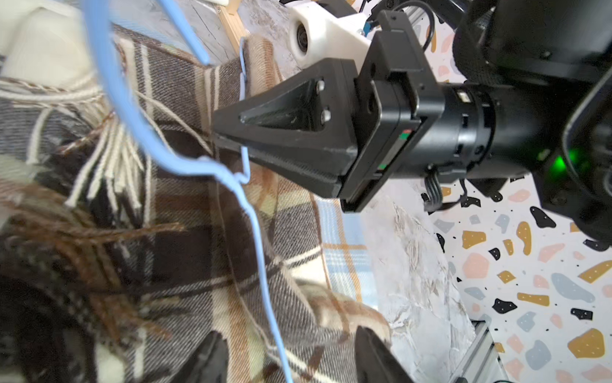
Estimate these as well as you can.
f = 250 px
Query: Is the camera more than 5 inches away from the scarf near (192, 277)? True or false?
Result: true
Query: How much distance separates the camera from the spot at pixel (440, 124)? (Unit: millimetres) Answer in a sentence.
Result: The distance between the lens and the spot at pixel (440, 124) is 133 millimetres.
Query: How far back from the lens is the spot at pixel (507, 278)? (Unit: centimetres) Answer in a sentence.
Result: In this image, the depth of the spot at pixel (507, 278) is roughly 57.0 centimetres.
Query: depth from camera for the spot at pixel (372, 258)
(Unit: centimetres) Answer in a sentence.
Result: From where the picture was taken, the spot at pixel (372, 258) is about 39.7 centimetres away.
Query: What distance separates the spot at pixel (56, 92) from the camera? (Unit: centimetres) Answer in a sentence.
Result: The range from the camera to the spot at pixel (56, 92) is 15.5 centimetres.
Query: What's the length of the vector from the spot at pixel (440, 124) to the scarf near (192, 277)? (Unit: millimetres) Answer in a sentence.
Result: The vector from the spot at pixel (440, 124) to the scarf near (192, 277) has a length of 187 millimetres.
